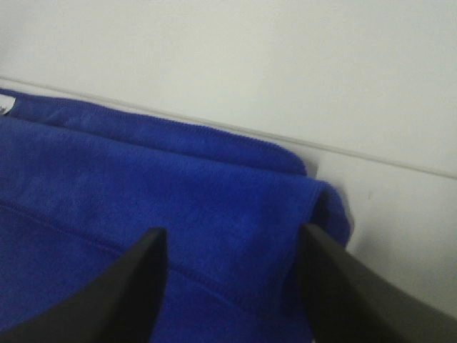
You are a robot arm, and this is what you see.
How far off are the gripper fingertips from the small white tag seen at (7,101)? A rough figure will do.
27 centimetres.
